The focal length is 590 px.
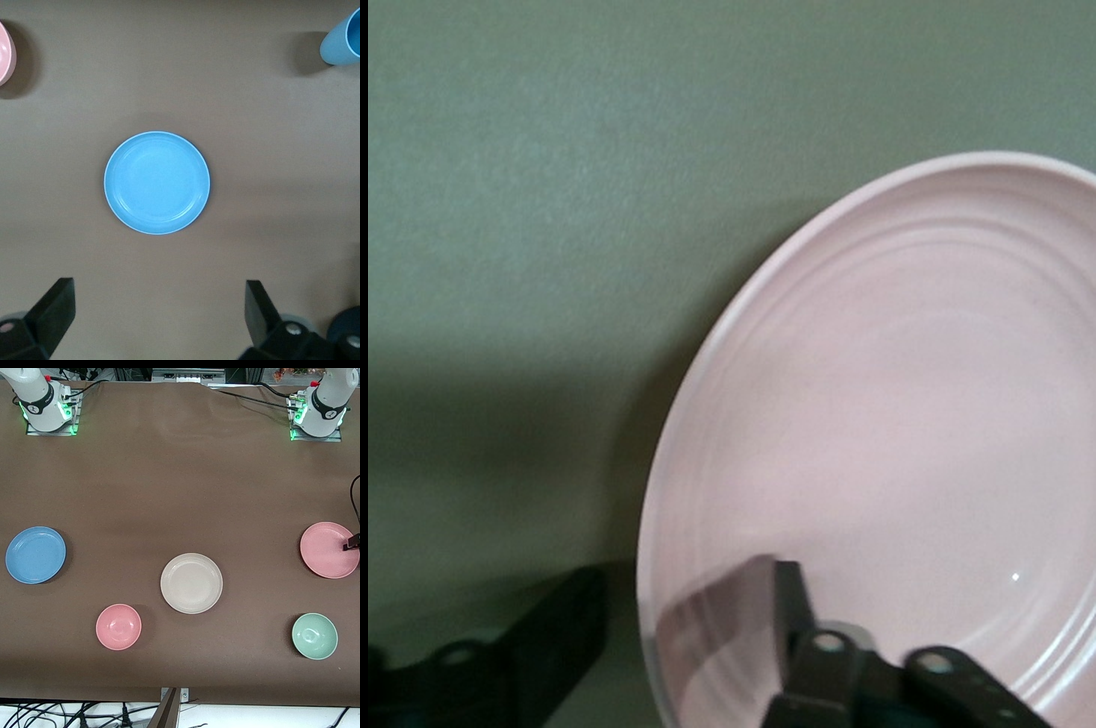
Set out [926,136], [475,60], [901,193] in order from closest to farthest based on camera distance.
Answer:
[475,60] < [901,193] < [926,136]

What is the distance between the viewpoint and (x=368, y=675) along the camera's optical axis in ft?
0.334

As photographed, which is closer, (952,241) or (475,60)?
(475,60)

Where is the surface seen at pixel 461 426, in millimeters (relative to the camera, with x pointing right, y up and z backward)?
(-62, -14, -132)

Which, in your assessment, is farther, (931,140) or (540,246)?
(931,140)

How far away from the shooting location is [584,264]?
0.455ft

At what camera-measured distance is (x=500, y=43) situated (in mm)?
128

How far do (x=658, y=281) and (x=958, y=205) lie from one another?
85 millimetres

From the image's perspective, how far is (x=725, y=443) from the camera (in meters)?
0.149

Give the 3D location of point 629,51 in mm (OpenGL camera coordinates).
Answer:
(-24, 74, -138)

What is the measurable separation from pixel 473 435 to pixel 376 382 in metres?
0.023

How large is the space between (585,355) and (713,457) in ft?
0.132

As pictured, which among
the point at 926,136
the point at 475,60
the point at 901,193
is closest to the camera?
the point at 475,60

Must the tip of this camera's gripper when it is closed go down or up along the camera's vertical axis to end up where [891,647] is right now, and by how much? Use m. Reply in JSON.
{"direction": "down", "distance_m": 0.021}

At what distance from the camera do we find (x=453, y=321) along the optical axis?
0.130 metres

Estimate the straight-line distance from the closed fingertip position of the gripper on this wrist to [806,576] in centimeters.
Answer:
3.5

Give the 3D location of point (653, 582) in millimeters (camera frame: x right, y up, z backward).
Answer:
(-18, -49, -132)

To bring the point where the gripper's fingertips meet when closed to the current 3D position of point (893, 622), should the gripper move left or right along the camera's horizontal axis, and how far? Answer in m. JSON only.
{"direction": "right", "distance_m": 0.062}

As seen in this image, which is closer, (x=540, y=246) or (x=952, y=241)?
(x=540, y=246)

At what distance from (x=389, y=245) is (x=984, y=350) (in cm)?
16.2

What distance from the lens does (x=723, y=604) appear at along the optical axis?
155 mm

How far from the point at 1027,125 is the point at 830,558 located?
0.474 feet

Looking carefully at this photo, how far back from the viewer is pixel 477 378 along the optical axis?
5.22 inches

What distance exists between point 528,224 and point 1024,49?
15.7 cm

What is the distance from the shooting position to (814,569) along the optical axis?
0.164 m

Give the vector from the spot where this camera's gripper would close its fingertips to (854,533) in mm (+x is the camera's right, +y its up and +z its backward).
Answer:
(48, 16, -5)

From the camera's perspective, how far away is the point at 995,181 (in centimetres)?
15.9
